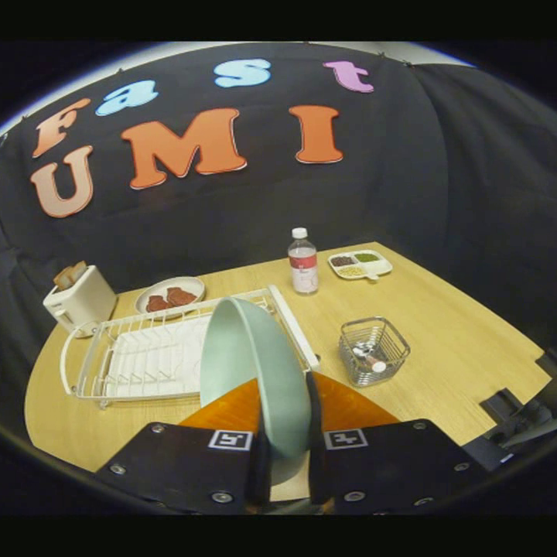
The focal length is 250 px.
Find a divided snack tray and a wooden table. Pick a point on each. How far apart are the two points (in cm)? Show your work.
Divided snack tray: pixel (360, 264), depth: about 67.2 cm
Wooden table: pixel (460, 340), depth: about 40.7 cm
Offset across the image: about 24.2 cm
Depth offset = 67.2 - 40.7 = 26.5 cm
Distance = sqrt(offset across the image^2 + depth offset^2) = sqrt(24.2^2 + 26.5^2) = 35.9 cm
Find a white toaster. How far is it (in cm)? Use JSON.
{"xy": [80, 300], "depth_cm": 45.9}
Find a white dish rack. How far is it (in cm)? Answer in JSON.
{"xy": [143, 356], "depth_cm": 45.8}
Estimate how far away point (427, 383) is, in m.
0.34
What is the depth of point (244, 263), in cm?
87.9
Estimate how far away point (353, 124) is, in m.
0.64
